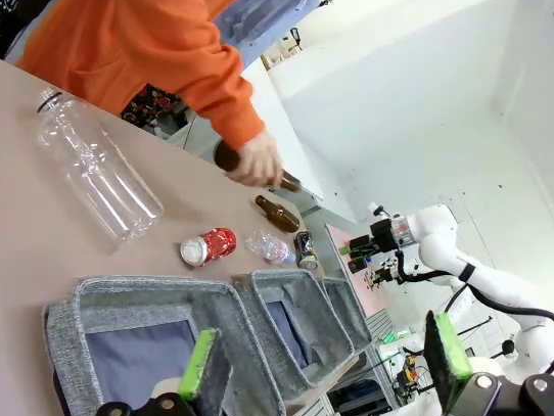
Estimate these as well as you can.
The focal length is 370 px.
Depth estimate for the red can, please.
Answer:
Close to 60.5 cm.
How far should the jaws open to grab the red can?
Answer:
Close to 4.7 cm.
